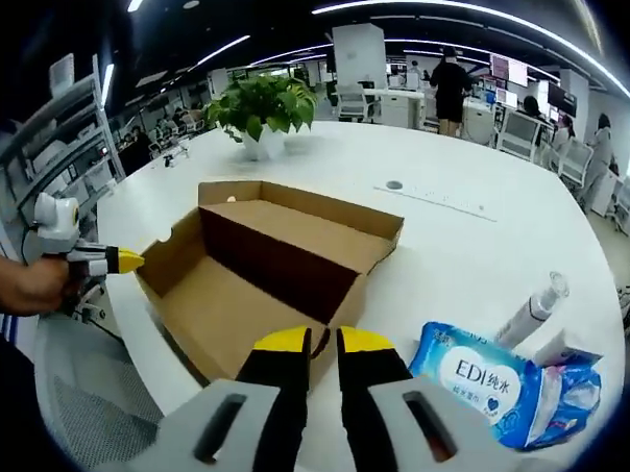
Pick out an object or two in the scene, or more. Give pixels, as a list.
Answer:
- white pump bottle [530, 311]

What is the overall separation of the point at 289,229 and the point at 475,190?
463mm

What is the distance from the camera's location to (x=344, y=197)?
0.46m

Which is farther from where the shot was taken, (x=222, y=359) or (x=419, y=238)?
(x=419, y=238)

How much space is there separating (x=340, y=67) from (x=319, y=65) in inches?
31.16

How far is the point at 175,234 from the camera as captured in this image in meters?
0.30

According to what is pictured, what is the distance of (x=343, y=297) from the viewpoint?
227mm

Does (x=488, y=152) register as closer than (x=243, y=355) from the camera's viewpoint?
No

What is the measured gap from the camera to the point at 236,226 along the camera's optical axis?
28.5cm

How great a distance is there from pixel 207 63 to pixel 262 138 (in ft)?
22.20

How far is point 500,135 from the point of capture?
1524 mm

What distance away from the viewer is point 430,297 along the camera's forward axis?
254 millimetres

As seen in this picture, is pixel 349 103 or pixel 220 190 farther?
pixel 349 103

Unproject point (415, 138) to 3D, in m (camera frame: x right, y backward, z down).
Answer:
(0.402, -0.753, -0.394)

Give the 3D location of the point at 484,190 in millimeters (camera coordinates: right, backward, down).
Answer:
(429, -427, -115)

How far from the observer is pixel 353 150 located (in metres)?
0.67

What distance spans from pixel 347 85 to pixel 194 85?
4971mm

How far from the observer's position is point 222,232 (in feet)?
1.04
